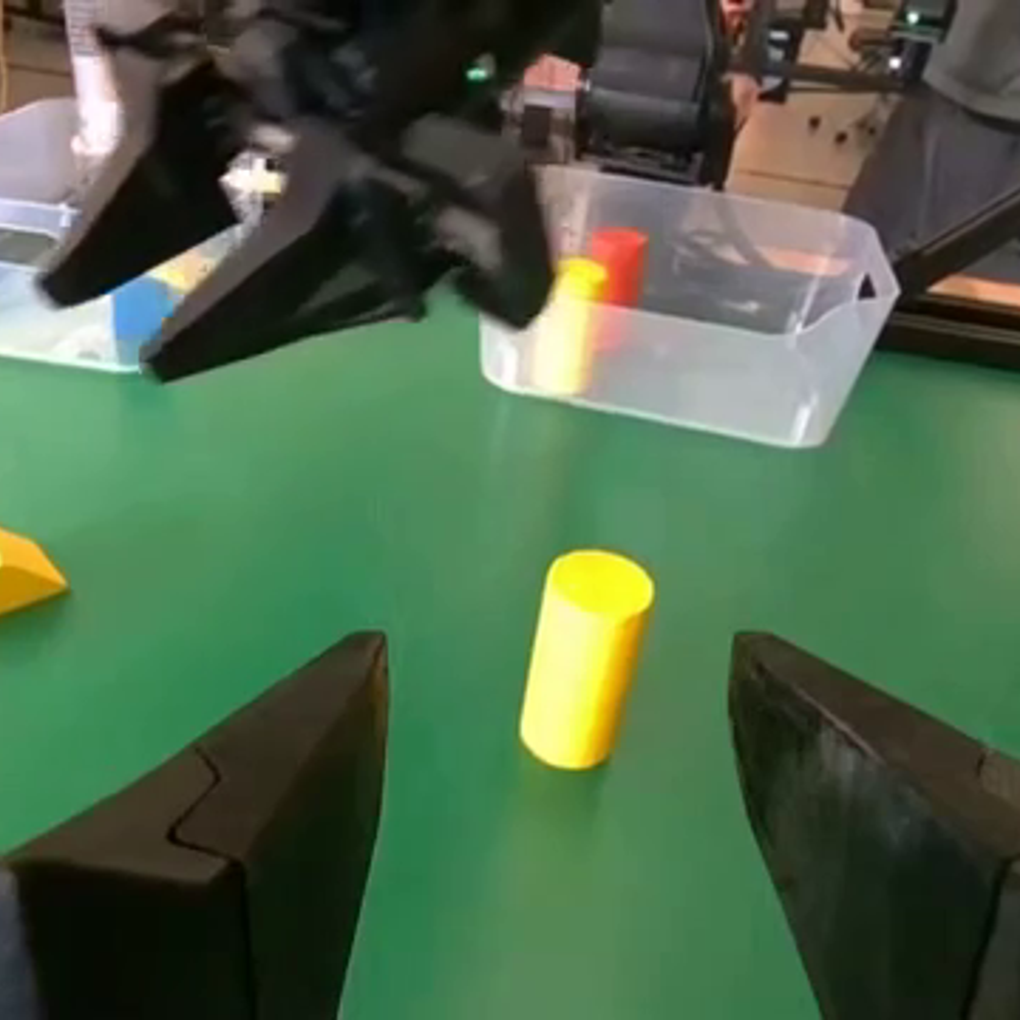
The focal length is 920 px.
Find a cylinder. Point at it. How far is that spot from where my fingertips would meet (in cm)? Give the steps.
Where the fingertips would meet: at (570, 680), depth ≈ 11.0 cm
Cylinder: at (582, 658), depth ≈ 24.7 cm
Forward = object depth − fingertip depth = 24.7 − 11.0 = 13.7 cm
Right of the fingertips ≈ 1.6 cm
Down from the fingertips ≈ 1.8 cm
Straight-line distance = √(forward² + right² + down²) = √(13.7² + 1.6² + 1.8²) = 13.9 cm
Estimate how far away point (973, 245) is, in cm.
52.4
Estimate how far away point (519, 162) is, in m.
0.214
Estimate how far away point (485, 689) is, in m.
0.296
